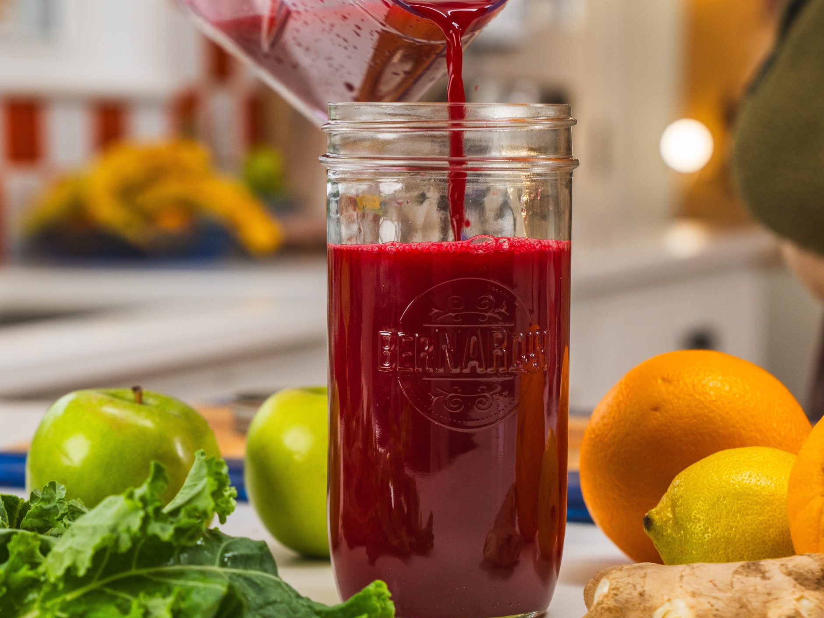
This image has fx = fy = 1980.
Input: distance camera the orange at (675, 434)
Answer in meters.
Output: Around 0.733m
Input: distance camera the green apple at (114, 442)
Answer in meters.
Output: Around 0.738m
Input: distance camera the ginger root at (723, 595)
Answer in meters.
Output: Around 0.624m
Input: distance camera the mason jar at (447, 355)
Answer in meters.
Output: Around 0.676m
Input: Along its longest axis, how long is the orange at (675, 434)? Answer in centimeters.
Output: Around 8.2cm
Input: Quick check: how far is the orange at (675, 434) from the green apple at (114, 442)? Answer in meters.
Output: Around 0.208m
